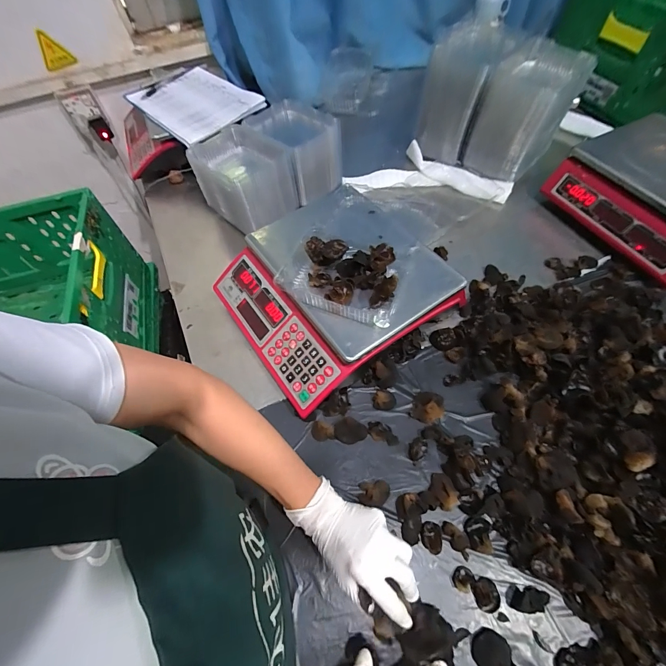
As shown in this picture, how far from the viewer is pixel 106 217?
711 millimetres

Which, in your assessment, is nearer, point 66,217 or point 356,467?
point 356,467

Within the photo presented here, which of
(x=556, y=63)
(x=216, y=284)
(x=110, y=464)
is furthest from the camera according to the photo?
(x=556, y=63)

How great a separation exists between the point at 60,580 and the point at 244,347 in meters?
0.413

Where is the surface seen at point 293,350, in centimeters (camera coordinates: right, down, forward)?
(-5.8, 2.7, 49.5)

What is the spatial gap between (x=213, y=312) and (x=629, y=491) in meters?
0.646

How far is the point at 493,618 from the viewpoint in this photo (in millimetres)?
373

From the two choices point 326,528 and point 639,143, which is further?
point 639,143

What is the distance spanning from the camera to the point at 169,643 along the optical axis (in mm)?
176

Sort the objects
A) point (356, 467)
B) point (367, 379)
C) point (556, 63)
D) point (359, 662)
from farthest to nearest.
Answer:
point (556, 63) > point (367, 379) > point (356, 467) > point (359, 662)

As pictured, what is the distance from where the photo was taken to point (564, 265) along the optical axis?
24.06 inches

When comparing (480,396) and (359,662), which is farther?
(480,396)

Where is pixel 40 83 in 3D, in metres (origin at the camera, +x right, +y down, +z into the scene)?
(-0.716, -0.612, 0.817)

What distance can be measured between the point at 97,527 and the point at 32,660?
0.165 ft

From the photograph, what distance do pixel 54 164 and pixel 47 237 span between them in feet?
1.242

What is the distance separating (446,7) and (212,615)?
1.460 metres

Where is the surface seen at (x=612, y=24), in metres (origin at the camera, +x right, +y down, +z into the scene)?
(0.640, -0.706, 0.763)

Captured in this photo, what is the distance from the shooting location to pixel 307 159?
656 mm

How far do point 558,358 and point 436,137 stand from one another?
56.1 cm

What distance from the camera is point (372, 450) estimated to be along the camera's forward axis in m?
0.474

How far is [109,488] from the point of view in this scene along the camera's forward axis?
186 millimetres

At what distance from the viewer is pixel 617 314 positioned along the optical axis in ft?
1.592

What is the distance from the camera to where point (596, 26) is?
0.815 m
